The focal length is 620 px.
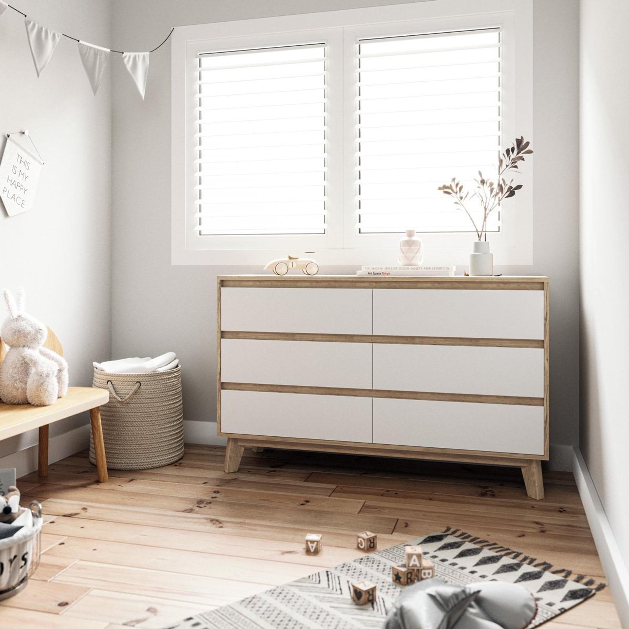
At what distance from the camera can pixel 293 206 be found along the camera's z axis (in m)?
2.96

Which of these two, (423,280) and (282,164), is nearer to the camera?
(423,280)

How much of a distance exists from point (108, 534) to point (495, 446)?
4.62ft

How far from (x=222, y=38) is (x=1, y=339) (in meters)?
1.73

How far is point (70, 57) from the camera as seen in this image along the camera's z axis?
113 inches

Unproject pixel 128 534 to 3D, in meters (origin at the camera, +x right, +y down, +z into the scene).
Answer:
(-0.60, 0.71, 2.01)

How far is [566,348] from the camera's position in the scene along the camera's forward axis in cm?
264

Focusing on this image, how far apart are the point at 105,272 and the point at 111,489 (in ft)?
3.88

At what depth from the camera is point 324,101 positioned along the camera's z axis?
2.88 metres

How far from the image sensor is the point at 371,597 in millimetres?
1577

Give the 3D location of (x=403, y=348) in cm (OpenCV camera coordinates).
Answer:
(35, 13, 244)

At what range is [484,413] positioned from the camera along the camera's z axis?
2.36m

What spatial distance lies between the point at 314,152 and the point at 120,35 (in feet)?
3.99

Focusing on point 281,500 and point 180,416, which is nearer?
point 281,500

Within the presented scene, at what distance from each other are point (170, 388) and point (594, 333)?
1.76 meters

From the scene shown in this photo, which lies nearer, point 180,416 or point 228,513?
point 228,513

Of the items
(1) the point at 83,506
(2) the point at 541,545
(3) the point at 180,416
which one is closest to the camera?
(2) the point at 541,545

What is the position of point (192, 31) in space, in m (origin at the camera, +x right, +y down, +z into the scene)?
(-0.60, -1.38, 3.04)

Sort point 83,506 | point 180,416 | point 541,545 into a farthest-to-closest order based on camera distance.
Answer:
1. point 180,416
2. point 83,506
3. point 541,545

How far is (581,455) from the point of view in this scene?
8.29 ft

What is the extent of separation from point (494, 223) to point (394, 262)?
1.53ft

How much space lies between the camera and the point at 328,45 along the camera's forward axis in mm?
2871

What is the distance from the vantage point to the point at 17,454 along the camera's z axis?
101 inches
